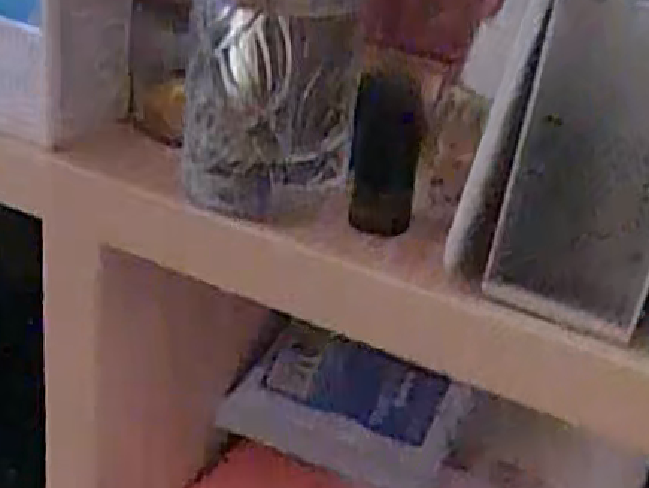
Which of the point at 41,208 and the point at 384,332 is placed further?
the point at 41,208

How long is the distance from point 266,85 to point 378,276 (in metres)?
0.052

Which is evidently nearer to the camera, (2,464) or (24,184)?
(24,184)

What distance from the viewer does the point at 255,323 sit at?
35.2cm

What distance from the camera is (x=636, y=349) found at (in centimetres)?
21.2

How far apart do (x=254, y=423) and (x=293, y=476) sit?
2.4 cm

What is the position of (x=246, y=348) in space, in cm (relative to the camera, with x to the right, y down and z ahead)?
(-2.9, 3.8, 35.8)

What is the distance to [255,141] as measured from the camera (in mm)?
239

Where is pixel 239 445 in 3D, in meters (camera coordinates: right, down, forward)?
(-0.032, 0.074, 0.365)

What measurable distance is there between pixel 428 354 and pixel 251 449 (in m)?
0.156

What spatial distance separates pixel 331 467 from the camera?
355mm

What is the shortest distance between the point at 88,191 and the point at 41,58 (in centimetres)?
3.8

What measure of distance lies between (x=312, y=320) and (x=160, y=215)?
47 mm

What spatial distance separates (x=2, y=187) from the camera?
26.7 centimetres

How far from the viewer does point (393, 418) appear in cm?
35.4

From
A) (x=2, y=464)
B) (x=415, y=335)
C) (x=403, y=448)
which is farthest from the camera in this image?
(x=2, y=464)

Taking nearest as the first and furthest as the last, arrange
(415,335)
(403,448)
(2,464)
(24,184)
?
1. (415,335)
2. (24,184)
3. (403,448)
4. (2,464)

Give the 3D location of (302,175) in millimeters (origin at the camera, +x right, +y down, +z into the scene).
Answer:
(-6, -18, 251)

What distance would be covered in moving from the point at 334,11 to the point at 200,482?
0.202 meters

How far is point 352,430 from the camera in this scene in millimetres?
356

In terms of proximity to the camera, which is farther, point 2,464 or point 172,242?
point 2,464

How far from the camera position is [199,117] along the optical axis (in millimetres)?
234

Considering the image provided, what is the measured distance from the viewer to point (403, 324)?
0.225 metres
